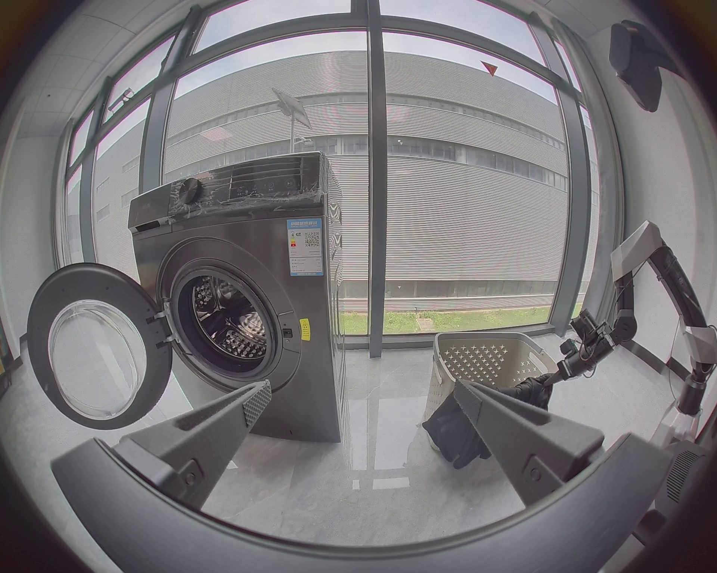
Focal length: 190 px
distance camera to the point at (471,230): 978 mm
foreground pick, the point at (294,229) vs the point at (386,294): the point at (294,229)
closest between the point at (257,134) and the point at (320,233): the point at (320,233)
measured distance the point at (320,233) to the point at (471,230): 970 mm
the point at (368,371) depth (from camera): 943 mm
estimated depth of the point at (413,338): 1141 mm
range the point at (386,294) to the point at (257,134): 1171 mm
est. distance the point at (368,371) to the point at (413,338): 371 mm
